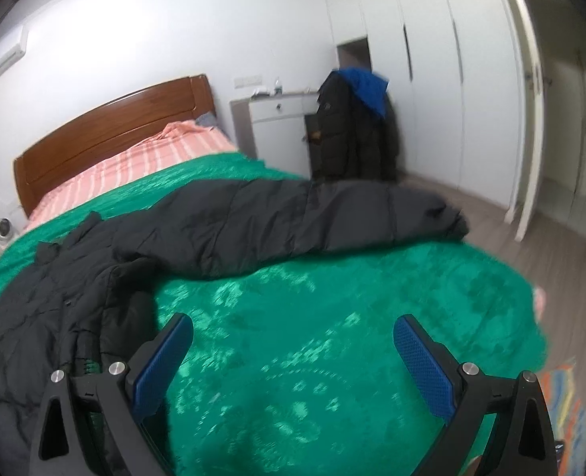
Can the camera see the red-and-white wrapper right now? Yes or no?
no
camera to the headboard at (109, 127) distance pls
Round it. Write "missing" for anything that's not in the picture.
128 centimeters
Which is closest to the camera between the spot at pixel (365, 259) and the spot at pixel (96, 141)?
the spot at pixel (365, 259)
